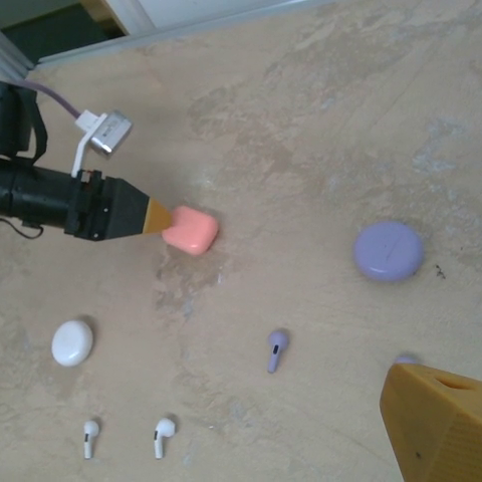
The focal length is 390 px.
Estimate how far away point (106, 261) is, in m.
0.473
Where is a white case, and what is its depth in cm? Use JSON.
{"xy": [73, 342], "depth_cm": 41.9}
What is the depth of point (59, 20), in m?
2.947
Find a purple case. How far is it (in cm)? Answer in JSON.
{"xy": [389, 250], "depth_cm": 30.1}
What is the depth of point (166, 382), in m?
0.369
